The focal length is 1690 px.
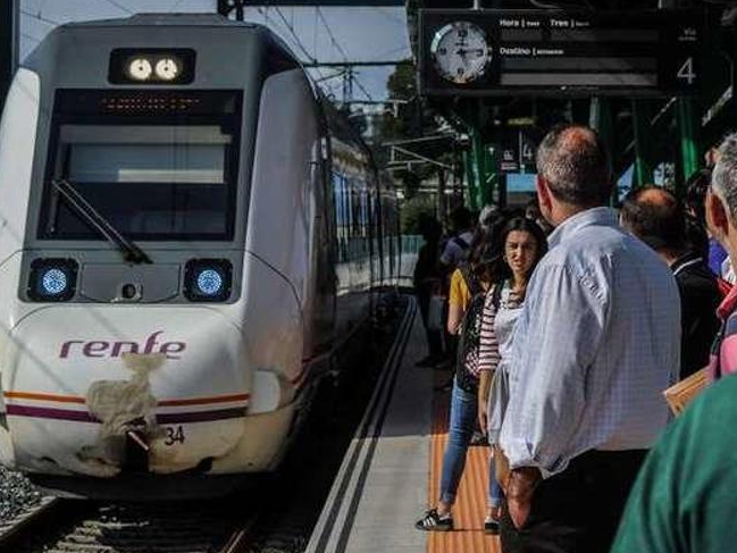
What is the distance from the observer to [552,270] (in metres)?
4.01

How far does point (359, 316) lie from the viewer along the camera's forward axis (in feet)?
51.2

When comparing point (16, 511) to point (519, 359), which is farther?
point (16, 511)

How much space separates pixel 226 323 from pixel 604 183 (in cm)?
485

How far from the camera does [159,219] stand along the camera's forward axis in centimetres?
960

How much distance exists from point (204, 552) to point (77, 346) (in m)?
1.38

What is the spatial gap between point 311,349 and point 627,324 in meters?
6.14

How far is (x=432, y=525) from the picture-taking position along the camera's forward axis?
8.24 meters

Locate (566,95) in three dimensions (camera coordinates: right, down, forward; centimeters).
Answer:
(143, -130, 1217)

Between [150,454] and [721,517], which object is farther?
[150,454]

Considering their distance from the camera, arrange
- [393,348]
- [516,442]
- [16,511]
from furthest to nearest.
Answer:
[393,348], [16,511], [516,442]

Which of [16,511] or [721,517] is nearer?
[721,517]

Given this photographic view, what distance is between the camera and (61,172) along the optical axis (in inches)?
383

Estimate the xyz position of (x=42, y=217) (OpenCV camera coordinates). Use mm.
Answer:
(-1813, -329, 9593)

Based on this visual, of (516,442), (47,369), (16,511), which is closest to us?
(516,442)

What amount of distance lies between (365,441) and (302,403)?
1.96 m

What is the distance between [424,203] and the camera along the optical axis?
7839 cm

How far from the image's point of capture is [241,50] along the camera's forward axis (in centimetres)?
991

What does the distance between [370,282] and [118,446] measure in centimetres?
883

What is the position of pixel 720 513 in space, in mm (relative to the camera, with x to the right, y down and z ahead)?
(373, 252, 1778)

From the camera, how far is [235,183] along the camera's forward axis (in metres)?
9.58

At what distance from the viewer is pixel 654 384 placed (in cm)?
411

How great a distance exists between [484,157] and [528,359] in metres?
29.5
